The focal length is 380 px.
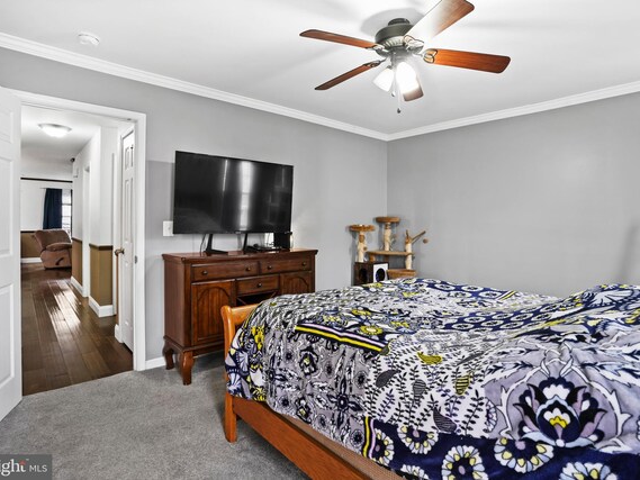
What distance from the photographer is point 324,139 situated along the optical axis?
14.9ft

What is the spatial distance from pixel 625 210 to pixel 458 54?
237cm

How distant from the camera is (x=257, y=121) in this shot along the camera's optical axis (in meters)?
3.92

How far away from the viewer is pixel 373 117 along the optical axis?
4.35m

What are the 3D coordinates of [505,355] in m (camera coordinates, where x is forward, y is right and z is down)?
(1.10, 0.55, 0.34)

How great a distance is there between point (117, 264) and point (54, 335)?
0.97 metres

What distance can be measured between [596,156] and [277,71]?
2.96 meters

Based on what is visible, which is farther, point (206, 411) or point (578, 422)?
point (206, 411)

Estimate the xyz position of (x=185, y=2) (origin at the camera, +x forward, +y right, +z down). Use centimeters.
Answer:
(219, -76, -134)

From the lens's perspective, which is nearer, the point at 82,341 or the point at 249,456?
the point at 249,456

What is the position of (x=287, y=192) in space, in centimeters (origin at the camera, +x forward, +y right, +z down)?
(380, -32, -47)

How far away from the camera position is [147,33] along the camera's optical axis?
2.54m

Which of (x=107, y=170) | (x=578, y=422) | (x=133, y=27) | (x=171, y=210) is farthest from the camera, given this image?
(x=107, y=170)

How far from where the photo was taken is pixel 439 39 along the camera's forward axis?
256 centimetres

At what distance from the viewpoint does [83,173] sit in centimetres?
676

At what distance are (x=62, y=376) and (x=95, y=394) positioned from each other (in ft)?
1.85

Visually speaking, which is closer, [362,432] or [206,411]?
[362,432]

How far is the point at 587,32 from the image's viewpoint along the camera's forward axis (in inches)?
94.3

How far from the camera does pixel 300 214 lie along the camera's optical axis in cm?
430

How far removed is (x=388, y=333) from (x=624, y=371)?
738mm

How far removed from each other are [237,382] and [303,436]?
0.51 m

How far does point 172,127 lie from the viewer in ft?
11.1

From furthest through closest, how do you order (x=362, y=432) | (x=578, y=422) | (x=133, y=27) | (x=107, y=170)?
(x=107, y=170) > (x=133, y=27) > (x=362, y=432) > (x=578, y=422)
